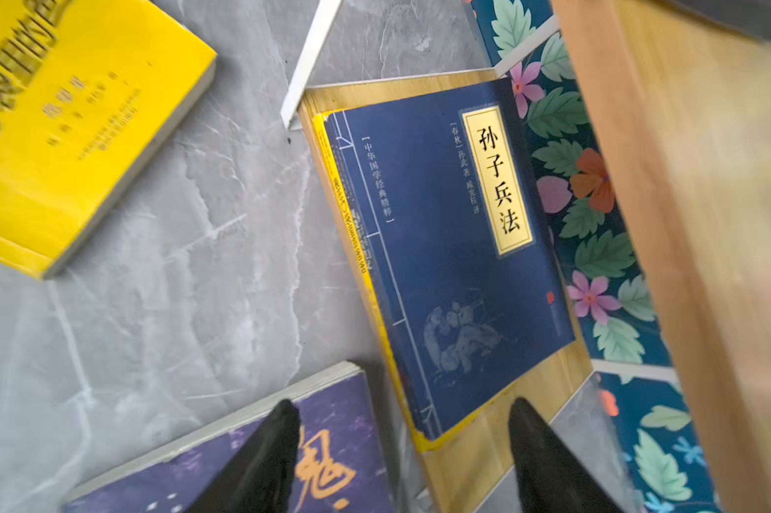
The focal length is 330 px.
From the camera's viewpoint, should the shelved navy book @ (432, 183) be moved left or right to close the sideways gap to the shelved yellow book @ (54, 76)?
left
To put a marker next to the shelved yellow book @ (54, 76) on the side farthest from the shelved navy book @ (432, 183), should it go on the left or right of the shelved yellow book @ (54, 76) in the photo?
left
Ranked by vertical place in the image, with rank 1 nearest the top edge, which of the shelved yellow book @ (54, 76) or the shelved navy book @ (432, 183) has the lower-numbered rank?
the shelved yellow book
